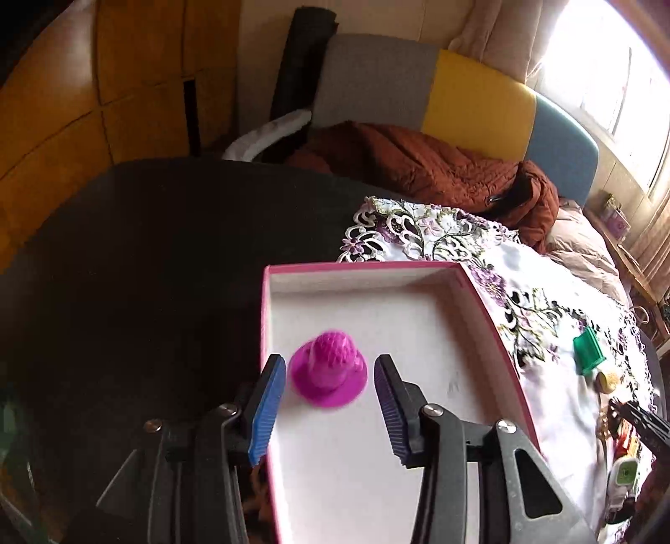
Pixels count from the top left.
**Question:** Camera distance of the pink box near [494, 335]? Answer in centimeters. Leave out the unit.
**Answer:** 18.7

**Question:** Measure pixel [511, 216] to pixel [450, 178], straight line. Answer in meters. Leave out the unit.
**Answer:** 0.185

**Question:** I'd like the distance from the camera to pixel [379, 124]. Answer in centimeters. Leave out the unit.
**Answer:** 63.0

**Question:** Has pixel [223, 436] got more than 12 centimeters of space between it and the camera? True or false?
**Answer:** false

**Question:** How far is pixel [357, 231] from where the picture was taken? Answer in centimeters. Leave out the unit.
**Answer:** 29.8

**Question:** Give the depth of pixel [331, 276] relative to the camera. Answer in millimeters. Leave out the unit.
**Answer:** 222

